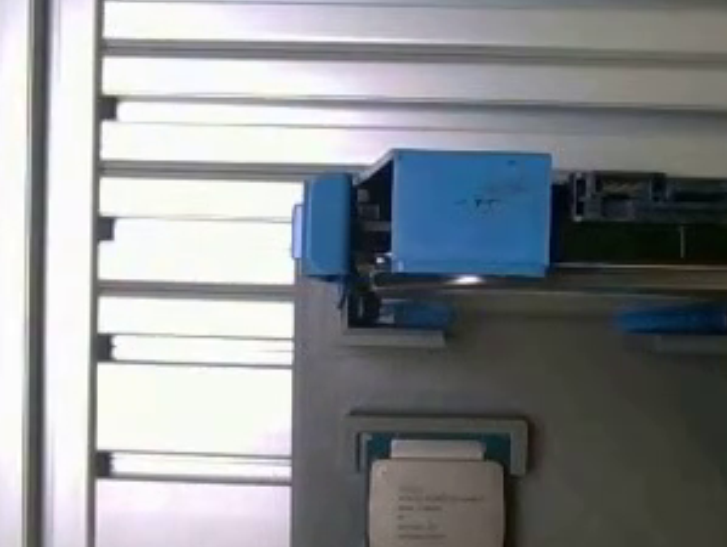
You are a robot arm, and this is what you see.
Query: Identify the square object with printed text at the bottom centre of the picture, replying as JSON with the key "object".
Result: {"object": "cpu"}
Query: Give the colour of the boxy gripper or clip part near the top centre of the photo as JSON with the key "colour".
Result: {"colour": "blue"}
Query: Is the camera more than 0.2 metres away from the cpu at pixel (436, 514)? Return a boolean.
Result: true
Query: what depth is the surface at (587, 436) at
Answer in a sentence.
Result: The camera sees the surface at (587, 436) at a depth of 0.305 metres.
Query: Can you tell me which is farther away, the surface at (171, 295) or the surface at (655, 261)? Answer in a sentence.
Result: Comparing how far the surface at (171, 295) and the surface at (655, 261) are from the camera, the farther is the surface at (171, 295).
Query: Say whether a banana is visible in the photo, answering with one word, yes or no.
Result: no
